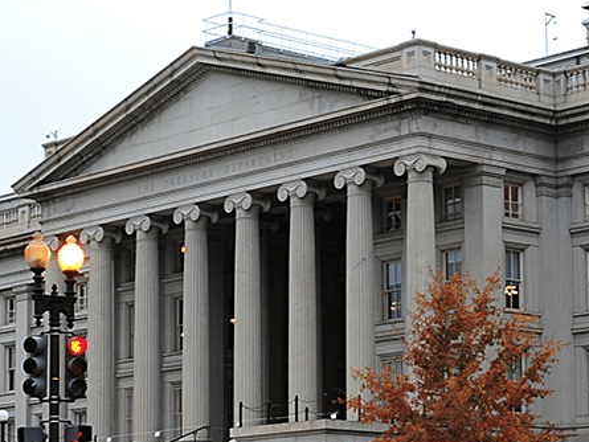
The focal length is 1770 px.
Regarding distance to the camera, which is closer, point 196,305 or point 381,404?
point 381,404

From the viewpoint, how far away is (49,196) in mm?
75506

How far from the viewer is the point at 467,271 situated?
61.4m

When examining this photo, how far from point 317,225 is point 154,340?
8016 mm

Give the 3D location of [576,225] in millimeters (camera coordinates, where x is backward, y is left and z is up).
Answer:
(-63986, -10233, -163)

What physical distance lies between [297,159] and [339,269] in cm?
1113

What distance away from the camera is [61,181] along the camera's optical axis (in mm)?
74265

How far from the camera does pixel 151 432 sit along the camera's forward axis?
6849 cm

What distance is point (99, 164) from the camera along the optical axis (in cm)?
7325

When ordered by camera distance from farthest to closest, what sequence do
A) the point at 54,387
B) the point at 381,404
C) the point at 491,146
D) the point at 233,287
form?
the point at 233,287 > the point at 491,146 > the point at 381,404 > the point at 54,387

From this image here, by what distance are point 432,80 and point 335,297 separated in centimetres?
1629

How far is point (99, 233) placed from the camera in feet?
238

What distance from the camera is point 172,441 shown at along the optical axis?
67.0 m

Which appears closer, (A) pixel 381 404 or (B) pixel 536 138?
(A) pixel 381 404

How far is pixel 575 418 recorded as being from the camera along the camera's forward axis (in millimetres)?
62660

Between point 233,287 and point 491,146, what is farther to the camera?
point 233,287

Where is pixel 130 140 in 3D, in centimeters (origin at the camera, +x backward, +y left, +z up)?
(-7175, 661, 321)

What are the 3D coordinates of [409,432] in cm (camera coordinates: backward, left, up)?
(-3773, -247, -453)

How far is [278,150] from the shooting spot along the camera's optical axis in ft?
215

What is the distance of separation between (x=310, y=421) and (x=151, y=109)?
18.8 meters

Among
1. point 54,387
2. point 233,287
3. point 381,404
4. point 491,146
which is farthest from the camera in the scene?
point 233,287

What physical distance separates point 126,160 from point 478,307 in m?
32.3

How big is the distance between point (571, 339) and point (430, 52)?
37.9 feet
